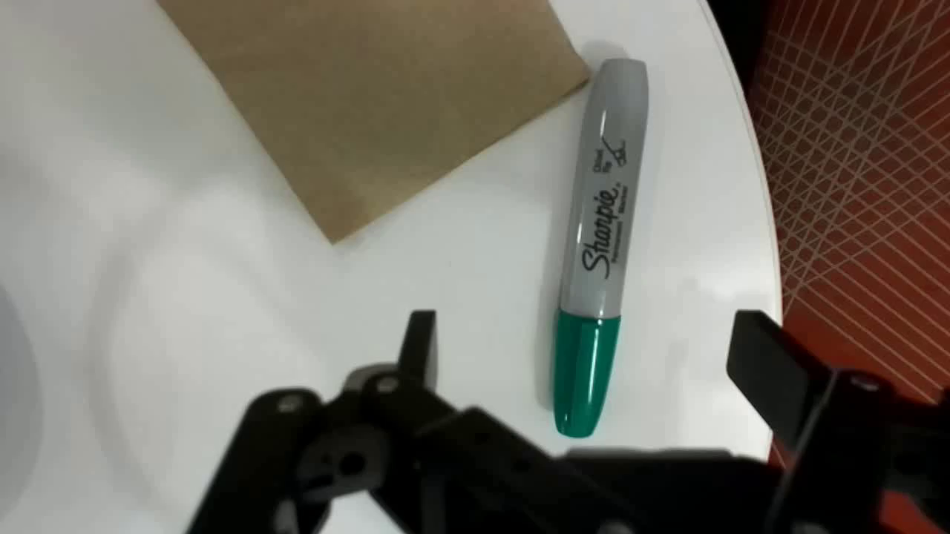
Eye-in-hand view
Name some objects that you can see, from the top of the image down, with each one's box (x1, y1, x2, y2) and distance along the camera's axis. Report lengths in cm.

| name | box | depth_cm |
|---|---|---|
| brown paper napkin | [159, 0, 588, 242] | 18.8 |
| green Sharpie marker | [554, 59, 648, 438] | 18.2 |

